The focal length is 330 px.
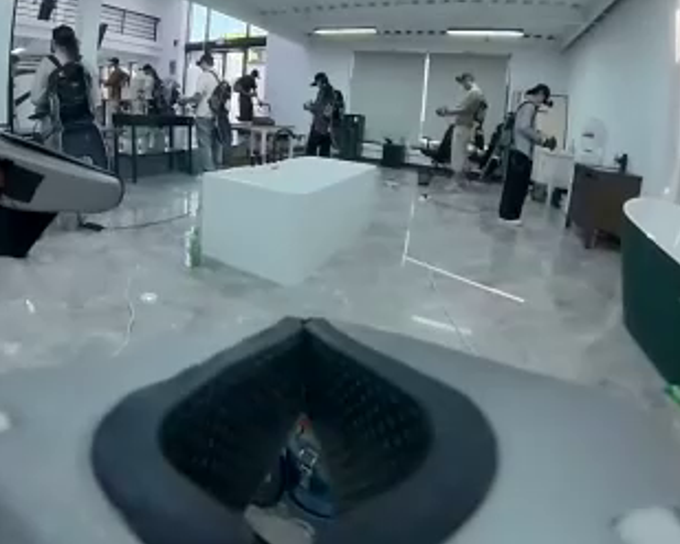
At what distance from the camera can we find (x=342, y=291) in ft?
6.630

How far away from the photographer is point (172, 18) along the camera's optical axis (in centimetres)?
387.4

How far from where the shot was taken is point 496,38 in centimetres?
410.6

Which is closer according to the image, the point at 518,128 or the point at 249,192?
the point at 249,192

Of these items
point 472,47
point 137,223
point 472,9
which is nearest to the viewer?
point 137,223

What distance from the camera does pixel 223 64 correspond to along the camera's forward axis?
14.315ft

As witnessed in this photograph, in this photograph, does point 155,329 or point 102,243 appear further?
point 102,243

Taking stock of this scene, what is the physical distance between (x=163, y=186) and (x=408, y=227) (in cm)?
293.2

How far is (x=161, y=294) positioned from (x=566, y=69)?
6.216 m

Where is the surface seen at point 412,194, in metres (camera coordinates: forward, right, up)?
(4.557, 1.033, 1.038)

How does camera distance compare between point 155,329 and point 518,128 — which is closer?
point 155,329

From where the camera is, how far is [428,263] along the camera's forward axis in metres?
2.496

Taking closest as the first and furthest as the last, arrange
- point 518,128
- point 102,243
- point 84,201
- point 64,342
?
point 84,201
point 64,342
point 102,243
point 518,128

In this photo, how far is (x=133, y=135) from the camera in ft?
10.657

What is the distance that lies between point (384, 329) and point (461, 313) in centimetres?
49.2

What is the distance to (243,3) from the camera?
3.738 meters

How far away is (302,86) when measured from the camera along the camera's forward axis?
4419 millimetres

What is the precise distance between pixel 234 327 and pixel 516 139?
3231 millimetres

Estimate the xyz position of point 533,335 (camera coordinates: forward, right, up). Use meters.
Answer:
(1.734, 1.017, -0.383)

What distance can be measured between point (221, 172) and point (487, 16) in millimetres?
4677

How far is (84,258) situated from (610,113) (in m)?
5.439

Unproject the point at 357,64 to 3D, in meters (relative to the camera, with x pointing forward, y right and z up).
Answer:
(4.678, 0.356, 3.313)

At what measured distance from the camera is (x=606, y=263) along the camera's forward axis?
2654 millimetres
